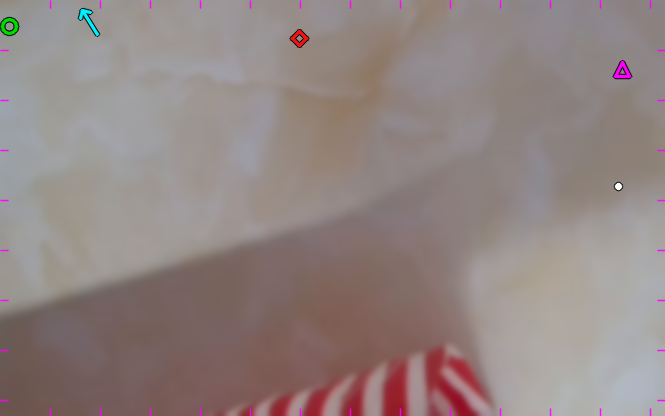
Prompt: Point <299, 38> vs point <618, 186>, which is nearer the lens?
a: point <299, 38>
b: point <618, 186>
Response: b

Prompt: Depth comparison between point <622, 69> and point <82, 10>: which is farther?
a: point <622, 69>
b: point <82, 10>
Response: b

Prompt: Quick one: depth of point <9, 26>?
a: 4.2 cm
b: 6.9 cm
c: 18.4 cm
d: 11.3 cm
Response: c

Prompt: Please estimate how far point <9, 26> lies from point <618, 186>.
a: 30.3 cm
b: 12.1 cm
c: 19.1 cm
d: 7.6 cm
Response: c

